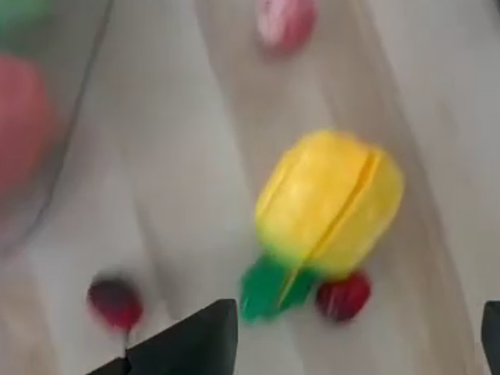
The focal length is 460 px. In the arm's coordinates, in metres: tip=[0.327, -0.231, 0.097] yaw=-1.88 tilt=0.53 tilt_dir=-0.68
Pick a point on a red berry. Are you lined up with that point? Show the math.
Red berry: at (345, 295)
Spot straight below the gripper: (302, 314)
Error right in the image ≈ 0.014 m
Error up in the image ≈ 0.008 m
Image right, in the arm's axes = (cos(yaw), sin(yaw)) = (cos(-1.88), sin(-1.88)) = (-0.304, -0.953)
Image up, in the arm's axes = (-sin(yaw), cos(yaw)) = (0.953, -0.304)
Move = error right · image right + error up · image up = 0.014 · (-0.304, -0.953) + 0.008 · (0.953, -0.304) = (0.003, -0.016) m
Target = tip + move = (0.327, -0.231) + (0.003, -0.016) = (0.330, -0.247) m
Length of the move = √(0.003² + (-0.016)²) = 0.016 m
Lined up (within 0.02 m)? 0.016 < 0.02, so yes
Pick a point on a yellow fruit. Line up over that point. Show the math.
Yellow fruit: at (328, 203)
Spot straight below the gripper: (302, 314)
Error right in the image ≈ 0.001 m
Error up in the image ≈ 0.038 m
Image right, in the arm's axes = (cos(yaw), sin(yaw)) = (cos(-1.88), sin(-1.88)) = (-0.304, -0.953)
Image up, in the arm's axes = (-sin(yaw), cos(yaw)) = (0.953, -0.304)
Move = error right · image right + error up · image up = 0.001 · (-0.304, -0.953) + 0.038 · (0.953, -0.304) = (0.036, -0.013) m
Target = tip + move = (0.327, -0.231) + (0.036, -0.013) = (0.363, -0.244) m
Length of the move = √(0.036² + (-0.013)²) = 0.038 m
Lined up before moving (within 0.02 m)? 0.038 ≥ 0.02, so no
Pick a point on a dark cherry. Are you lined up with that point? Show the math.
Dark cherry: at (114, 300)
Spot straight below the gripper: (302, 314)
Error right in the image ≈ -0.072 m
Error up in the image ≈ 0.005 m
Image right, in the arm's axes = (cos(yaw), sin(yaw)) = (cos(-1.88), sin(-1.88)) = (-0.304, -0.953)
Image up, in the arm's axes = (-sin(yaw), cos(yaw)) = (0.953, -0.304)
Move = error right · image right + error up · image up = -0.072 · (-0.304, -0.953) + 0.005 · (0.953, -0.304) = (0.027, 0.067) m
Target = tip + move = (0.327, -0.231) + (0.027, 0.067) = (0.354, -0.164) m
Length of the move = √(0.027² + 0.067²) = 0.072 m
Lined up (within 0.02 m)? 0.072 ≥ 0.02, so no
